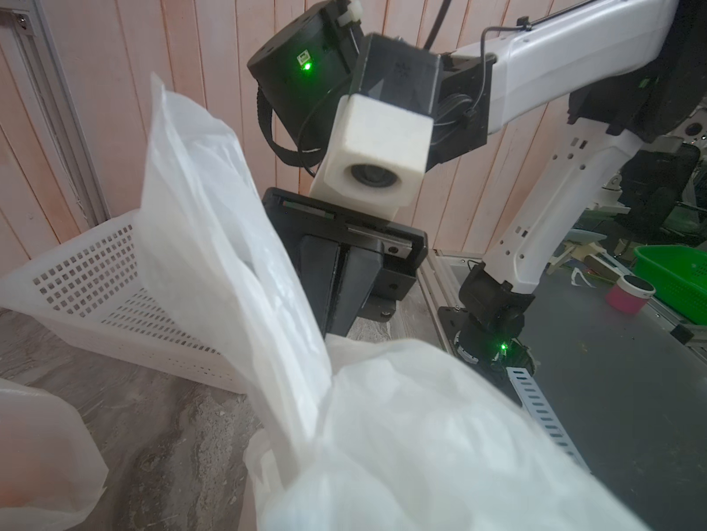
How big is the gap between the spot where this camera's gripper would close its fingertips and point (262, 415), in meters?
0.029

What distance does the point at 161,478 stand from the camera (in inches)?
11.74

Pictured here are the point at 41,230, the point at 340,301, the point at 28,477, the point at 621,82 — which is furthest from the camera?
the point at 41,230

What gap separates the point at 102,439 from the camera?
31.6cm

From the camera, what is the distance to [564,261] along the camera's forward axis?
786mm

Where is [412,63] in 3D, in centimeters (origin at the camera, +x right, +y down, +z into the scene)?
(1.9, -6.2, 10.0)

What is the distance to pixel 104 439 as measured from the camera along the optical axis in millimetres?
316

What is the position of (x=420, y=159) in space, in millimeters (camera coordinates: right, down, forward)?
(21, -32, 97)

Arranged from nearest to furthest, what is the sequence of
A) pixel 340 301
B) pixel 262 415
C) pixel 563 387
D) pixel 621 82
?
pixel 262 415, pixel 340 301, pixel 621 82, pixel 563 387

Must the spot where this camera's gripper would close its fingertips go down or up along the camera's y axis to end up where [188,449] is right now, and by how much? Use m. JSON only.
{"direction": "down", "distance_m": 0.141}

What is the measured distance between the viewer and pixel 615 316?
65.5 cm

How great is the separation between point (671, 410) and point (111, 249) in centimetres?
91.3

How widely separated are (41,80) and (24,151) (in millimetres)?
115

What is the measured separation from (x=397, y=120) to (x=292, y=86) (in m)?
0.101

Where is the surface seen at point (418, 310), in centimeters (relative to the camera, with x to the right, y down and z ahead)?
(12.4, 8.3, 57.7)

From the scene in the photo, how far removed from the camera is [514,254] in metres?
0.403

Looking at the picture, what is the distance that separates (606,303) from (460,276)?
32.7 centimetres

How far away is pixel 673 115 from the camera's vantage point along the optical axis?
31.3cm

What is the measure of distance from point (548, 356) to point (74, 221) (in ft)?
3.089

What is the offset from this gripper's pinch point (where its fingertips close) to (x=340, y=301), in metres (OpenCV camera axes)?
(-0.003, -0.035, 0.055)

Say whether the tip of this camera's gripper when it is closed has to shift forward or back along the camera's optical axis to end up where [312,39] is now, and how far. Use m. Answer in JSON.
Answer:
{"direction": "forward", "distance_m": 0.066}

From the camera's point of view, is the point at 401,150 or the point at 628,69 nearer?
the point at 401,150

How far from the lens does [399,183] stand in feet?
0.361

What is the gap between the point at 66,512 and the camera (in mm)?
218

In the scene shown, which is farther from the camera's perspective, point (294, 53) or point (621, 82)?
point (621, 82)

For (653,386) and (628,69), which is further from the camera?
(653,386)

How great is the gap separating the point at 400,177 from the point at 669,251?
1221mm
